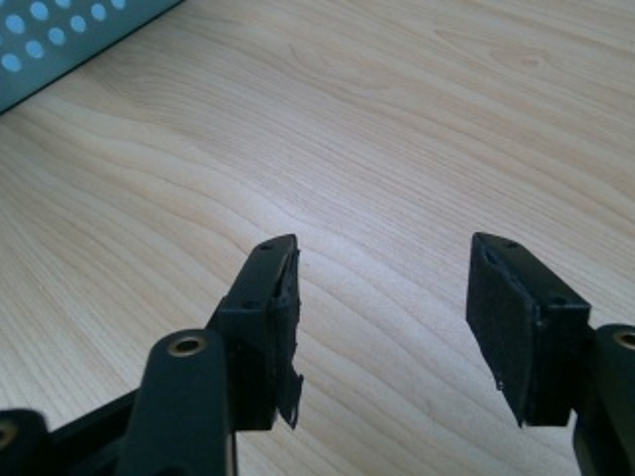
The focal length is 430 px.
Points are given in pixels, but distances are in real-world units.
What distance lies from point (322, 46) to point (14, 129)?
188 mm

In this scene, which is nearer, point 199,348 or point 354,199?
point 199,348

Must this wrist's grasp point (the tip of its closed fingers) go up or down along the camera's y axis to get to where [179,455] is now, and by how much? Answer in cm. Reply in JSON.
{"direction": "down", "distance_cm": 1.6}

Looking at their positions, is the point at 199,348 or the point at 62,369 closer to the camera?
the point at 199,348

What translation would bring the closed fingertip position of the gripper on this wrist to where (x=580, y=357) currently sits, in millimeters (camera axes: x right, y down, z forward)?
(27, 12, -42)

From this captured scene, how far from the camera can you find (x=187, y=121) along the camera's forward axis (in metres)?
0.25

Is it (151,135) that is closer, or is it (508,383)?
(508,383)

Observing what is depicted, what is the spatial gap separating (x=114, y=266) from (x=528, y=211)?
0.19m

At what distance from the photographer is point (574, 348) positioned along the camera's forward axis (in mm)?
69

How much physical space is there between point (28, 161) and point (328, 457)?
0.22 meters

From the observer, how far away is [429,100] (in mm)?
237

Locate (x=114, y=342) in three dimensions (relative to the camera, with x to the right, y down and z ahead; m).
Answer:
(-0.083, 0.043, 0.181)

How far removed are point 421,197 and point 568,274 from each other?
0.07 meters

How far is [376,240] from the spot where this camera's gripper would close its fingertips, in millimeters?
83

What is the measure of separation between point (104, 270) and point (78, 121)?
11.0 cm

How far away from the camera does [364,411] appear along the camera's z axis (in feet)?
0.51

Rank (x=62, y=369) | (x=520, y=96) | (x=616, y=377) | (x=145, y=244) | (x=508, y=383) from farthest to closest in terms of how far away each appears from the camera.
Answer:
(x=520, y=96)
(x=145, y=244)
(x=62, y=369)
(x=508, y=383)
(x=616, y=377)

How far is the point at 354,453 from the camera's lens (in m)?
0.15

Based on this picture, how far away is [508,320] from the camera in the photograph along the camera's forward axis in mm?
79

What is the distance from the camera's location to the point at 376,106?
0.786ft

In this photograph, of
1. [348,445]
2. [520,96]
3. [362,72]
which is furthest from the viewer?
[362,72]

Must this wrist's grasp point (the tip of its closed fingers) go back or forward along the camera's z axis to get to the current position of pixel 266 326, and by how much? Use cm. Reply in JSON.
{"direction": "back", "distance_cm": 3.8}

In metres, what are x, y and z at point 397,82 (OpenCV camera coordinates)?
(0.047, -0.091, 0.247)

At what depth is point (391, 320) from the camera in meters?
0.17

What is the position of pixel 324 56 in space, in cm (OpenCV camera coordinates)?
(0.5, -11.3, 26.8)

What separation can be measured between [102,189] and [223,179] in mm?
63

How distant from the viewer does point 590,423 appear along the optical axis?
6.6 cm
